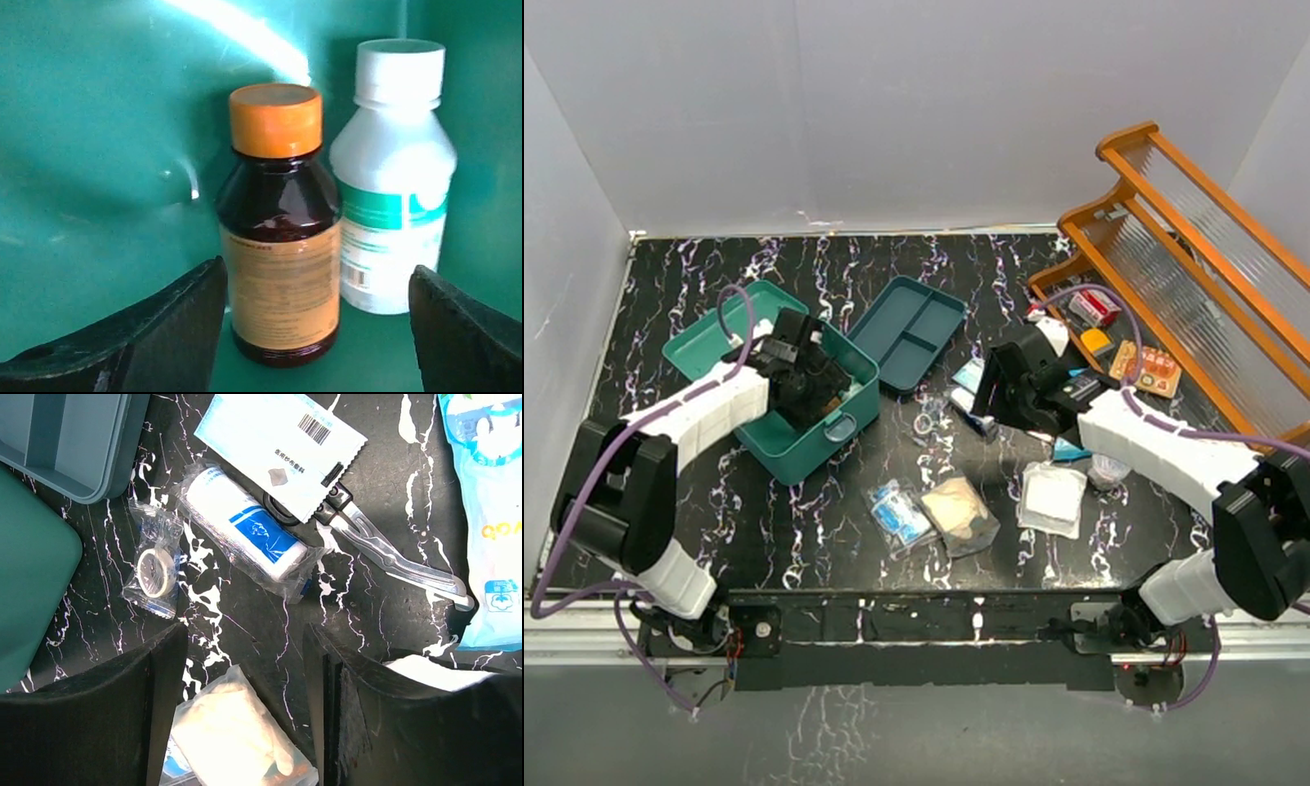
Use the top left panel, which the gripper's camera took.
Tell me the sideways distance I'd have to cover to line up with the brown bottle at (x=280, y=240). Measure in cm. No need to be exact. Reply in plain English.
Measured sideways from the fingers, the position of the brown bottle at (x=280, y=240) is 1 cm to the left.
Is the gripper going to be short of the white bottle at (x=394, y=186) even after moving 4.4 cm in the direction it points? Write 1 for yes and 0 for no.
0
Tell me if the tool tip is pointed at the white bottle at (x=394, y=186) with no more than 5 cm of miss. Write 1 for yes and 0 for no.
1
